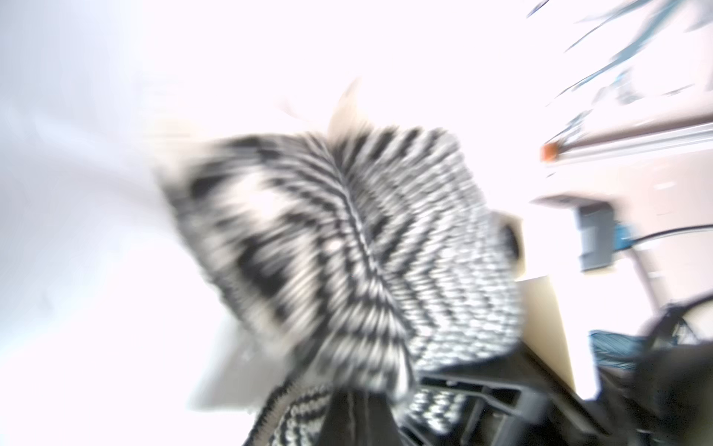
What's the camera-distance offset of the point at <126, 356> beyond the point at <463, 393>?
2.5 cm
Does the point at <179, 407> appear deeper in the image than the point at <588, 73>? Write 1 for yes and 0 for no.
0
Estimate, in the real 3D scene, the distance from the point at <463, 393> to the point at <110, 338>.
16.5 cm
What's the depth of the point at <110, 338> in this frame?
12.2 cm
